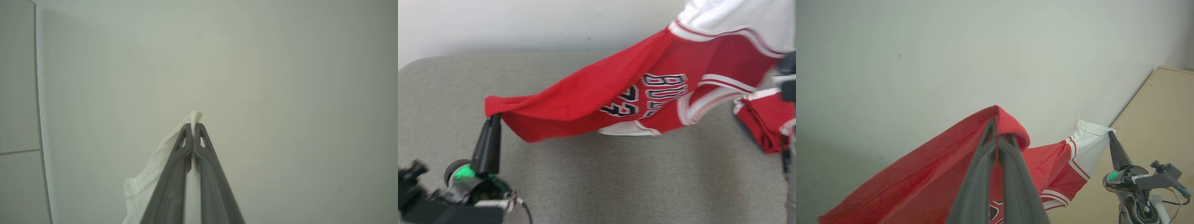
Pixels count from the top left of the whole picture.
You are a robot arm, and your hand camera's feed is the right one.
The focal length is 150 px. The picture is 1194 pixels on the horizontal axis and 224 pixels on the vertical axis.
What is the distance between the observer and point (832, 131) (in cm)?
42.8

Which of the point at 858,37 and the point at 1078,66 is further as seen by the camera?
the point at 1078,66

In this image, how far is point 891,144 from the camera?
1.716ft

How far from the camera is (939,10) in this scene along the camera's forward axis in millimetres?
462

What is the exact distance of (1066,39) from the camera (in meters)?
0.750

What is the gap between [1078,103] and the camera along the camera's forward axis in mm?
794

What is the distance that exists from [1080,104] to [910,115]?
0.797 m

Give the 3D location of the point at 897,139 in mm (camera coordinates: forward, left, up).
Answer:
(527, 337, -110)

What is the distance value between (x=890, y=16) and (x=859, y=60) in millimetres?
148

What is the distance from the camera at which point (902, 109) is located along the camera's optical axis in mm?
504

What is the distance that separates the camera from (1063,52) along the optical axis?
2.517ft

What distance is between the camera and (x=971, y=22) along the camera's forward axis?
51.8 centimetres

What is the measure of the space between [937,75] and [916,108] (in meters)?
0.136

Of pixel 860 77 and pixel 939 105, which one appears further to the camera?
pixel 939 105

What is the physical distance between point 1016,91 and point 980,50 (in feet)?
0.829

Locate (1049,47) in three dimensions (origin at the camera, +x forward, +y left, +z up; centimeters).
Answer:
(71.6, -26.3, 28.6)

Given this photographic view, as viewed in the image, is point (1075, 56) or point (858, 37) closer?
point (858, 37)

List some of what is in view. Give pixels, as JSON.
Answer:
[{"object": "beige panel", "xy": [1163, 124]}]
